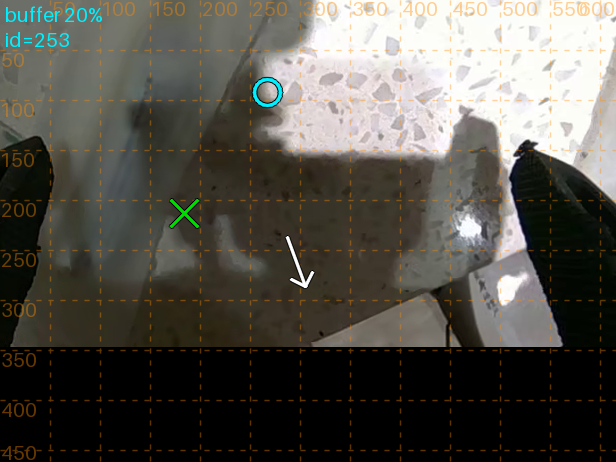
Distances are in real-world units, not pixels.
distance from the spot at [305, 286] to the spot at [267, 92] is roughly 5.2cm
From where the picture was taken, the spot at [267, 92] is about 14.6cm away.
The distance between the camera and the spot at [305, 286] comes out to 16.6cm.
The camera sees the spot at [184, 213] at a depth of 15.5cm.
